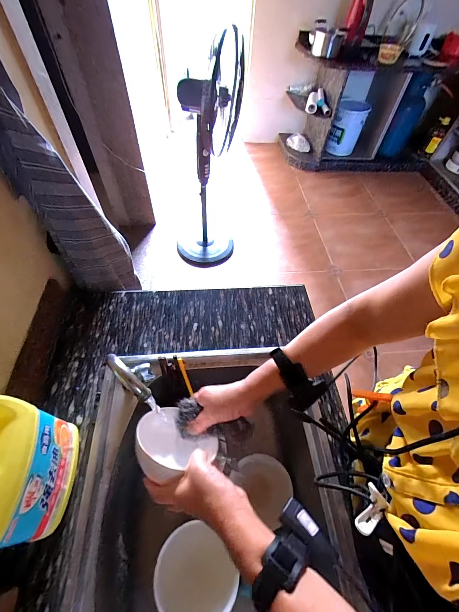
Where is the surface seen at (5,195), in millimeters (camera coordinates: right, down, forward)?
(-388, -191, 461)

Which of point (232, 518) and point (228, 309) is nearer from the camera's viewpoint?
point (232, 518)

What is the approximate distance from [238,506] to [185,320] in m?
0.371

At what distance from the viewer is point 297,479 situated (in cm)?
54.3

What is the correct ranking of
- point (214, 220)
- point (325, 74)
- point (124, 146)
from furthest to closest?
point (325, 74)
point (214, 220)
point (124, 146)

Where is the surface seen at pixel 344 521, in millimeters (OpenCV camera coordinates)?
(176, 329, 408)

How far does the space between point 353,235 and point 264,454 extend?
1.797 meters

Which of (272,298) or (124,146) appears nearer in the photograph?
(272,298)

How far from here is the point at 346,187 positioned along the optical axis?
7.143ft

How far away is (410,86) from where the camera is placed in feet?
6.564

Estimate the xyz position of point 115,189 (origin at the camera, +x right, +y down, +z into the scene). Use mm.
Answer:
(-635, -653, 1488)

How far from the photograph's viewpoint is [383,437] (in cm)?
36.7

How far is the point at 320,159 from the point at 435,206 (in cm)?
97.5

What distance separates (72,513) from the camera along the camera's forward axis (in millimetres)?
402

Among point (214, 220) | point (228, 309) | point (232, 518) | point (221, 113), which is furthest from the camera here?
point (214, 220)

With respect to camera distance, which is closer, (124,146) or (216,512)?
(216,512)

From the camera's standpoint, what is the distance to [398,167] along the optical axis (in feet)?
7.461

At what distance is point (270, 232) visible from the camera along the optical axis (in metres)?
1.842

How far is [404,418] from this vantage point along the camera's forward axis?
307mm

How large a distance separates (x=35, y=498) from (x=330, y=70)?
8.785 feet

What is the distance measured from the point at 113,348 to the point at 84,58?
115.5 cm

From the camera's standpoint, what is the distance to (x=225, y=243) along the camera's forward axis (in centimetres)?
173.4

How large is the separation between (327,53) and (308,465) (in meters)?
2.532
